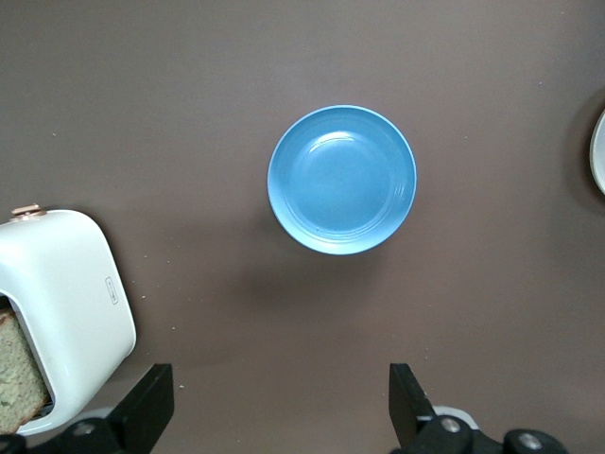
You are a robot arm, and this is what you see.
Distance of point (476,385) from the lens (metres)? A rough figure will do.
about 0.60 metres

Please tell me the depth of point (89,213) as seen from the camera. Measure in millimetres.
about 504 millimetres

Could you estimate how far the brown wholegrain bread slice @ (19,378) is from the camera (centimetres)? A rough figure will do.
about 36 centimetres

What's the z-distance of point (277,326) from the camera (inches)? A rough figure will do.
about 22 inches

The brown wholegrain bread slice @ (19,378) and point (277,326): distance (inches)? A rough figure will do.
about 12 inches

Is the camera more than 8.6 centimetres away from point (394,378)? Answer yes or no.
yes

